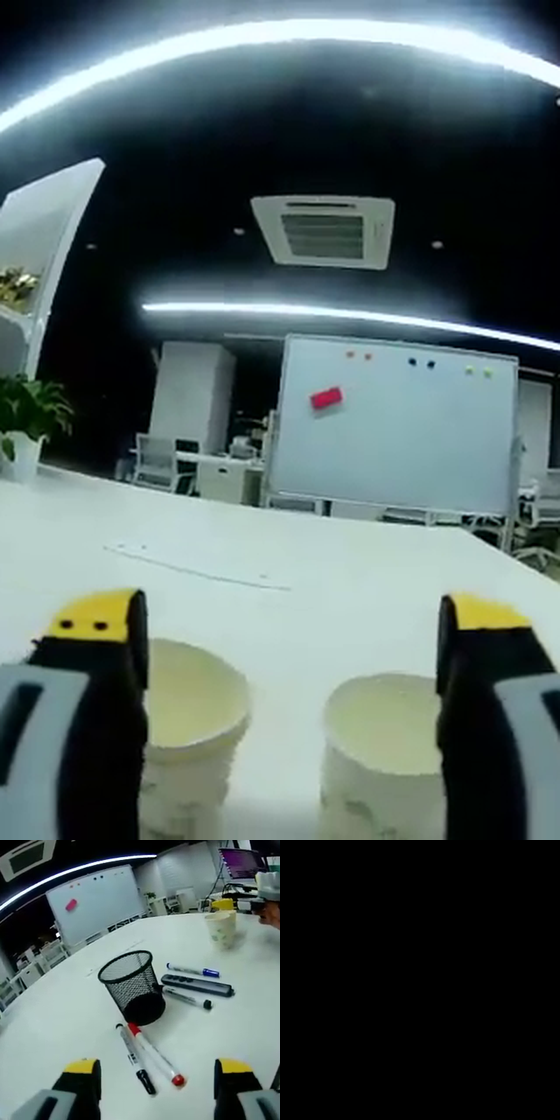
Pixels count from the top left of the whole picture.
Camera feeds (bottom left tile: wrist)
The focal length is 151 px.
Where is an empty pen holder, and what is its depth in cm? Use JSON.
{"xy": [130, 986], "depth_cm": 20.1}
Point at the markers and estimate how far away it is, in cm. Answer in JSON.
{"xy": [154, 1054], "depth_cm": 18.2}
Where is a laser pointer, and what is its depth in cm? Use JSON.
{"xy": [197, 986], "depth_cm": 26.8}
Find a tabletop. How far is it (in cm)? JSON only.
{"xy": [67, 1021], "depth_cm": 32.0}
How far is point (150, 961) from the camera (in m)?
0.21
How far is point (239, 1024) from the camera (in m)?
0.19
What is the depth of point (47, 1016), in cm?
37.5
